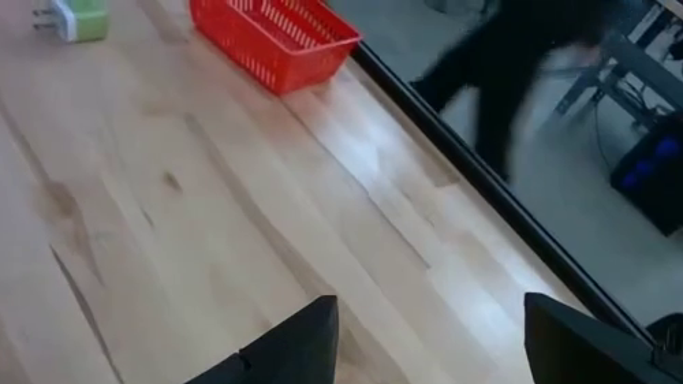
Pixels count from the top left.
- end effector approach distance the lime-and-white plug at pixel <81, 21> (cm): 30.4
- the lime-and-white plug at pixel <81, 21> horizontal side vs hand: left
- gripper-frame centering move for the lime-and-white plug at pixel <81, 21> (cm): left by 27.0, then up by 9.8
